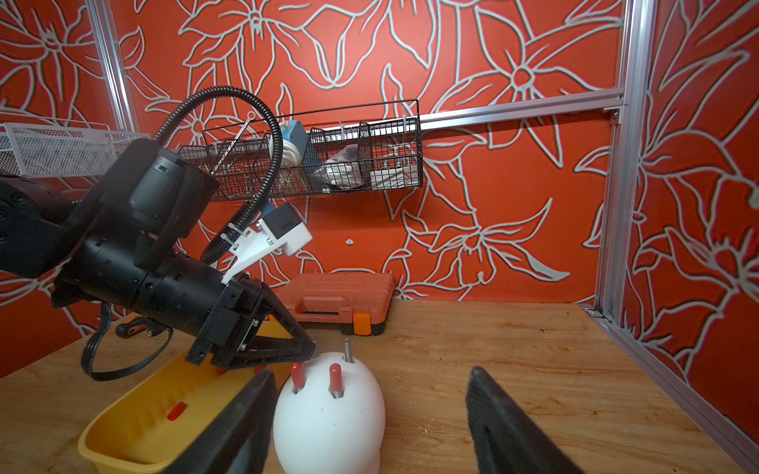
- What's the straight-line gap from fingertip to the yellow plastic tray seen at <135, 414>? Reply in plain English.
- 44.0 cm from the fingertips.
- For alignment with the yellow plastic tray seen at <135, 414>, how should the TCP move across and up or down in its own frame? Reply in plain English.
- It's 31.3 cm to the left and 27.1 cm down.
